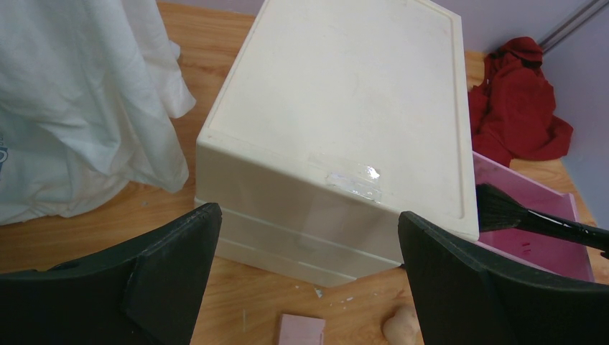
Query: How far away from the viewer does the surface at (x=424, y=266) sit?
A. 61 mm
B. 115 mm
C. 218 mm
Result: B
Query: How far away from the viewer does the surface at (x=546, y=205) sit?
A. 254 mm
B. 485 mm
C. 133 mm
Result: A
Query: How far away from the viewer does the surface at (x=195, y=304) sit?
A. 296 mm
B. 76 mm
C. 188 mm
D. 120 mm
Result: D
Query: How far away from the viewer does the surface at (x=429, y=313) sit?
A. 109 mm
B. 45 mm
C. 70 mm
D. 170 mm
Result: A
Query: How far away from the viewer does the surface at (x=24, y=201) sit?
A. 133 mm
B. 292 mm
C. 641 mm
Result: B
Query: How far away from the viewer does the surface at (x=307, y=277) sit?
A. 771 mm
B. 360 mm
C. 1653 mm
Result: B
